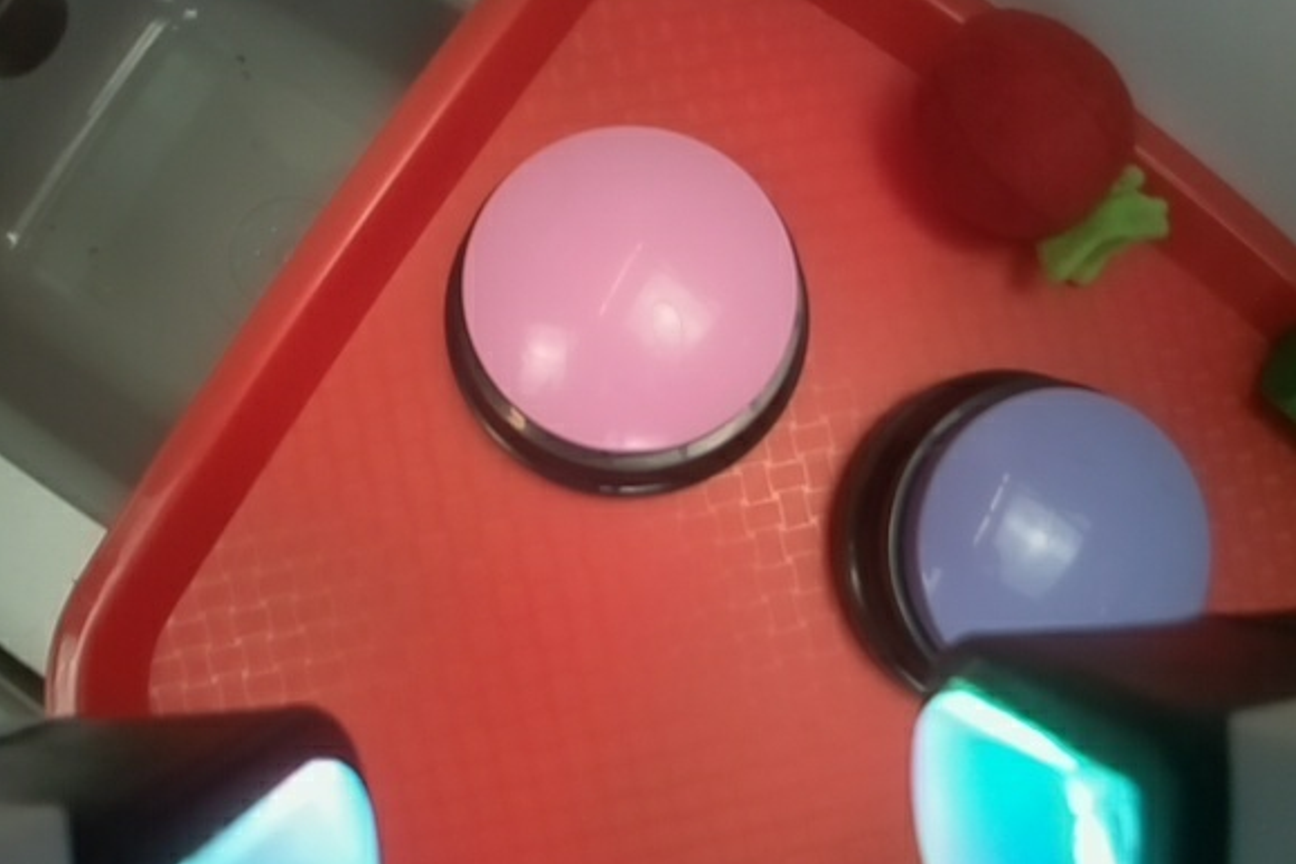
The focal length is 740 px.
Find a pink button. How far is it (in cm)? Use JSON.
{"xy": [632, 303], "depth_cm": 15.4}
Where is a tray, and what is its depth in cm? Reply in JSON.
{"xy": [632, 739], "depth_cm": 18.5}
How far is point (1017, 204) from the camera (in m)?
0.167
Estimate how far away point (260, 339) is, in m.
0.167
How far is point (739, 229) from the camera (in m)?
0.156
